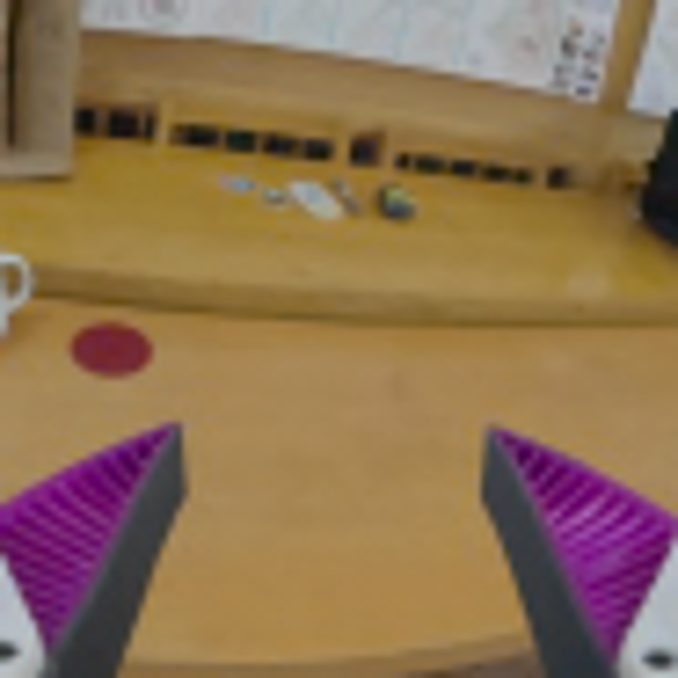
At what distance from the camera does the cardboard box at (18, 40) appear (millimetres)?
~804 millimetres
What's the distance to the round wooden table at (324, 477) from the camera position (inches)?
~23.2 inches
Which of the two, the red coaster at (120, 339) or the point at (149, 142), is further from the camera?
The point at (149, 142)
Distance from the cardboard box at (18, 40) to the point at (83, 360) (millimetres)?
~541 millimetres
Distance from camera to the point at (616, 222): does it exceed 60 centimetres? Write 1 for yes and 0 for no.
1
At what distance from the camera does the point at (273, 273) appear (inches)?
~30.5 inches
